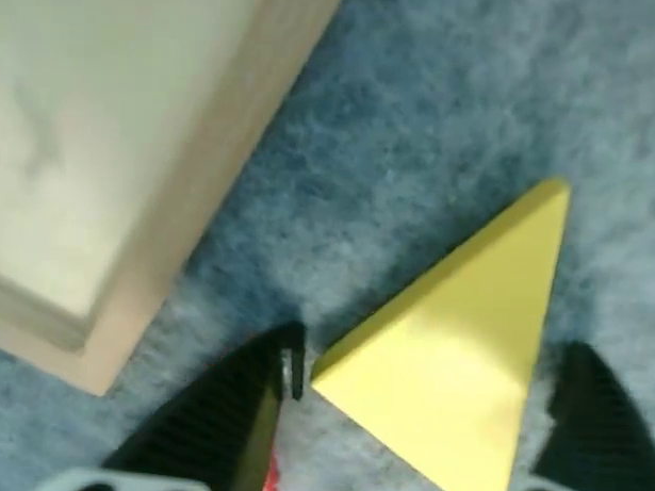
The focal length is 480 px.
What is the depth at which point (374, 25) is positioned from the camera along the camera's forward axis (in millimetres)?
77

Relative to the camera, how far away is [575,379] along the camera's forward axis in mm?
93

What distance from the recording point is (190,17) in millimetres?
73

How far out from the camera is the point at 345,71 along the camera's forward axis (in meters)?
0.080

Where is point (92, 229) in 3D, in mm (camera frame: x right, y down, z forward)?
(-46, -3, 95)

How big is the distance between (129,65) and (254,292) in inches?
1.92

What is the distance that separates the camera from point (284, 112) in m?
0.084

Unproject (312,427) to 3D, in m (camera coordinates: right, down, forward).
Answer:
(-0.004, 0.045, 0.120)

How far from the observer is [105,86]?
8.2 centimetres

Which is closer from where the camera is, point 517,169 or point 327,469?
point 517,169

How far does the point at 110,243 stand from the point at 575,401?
0.094 metres

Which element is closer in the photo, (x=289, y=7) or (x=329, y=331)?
(x=289, y=7)

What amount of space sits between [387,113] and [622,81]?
3.8 cm

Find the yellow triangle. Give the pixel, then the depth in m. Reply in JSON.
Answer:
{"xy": [451, 353], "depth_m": 0.095}

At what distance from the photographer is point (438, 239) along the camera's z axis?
0.093 meters

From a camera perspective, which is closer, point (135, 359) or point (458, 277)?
point (458, 277)

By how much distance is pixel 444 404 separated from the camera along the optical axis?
0.102m

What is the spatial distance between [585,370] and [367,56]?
0.073 meters
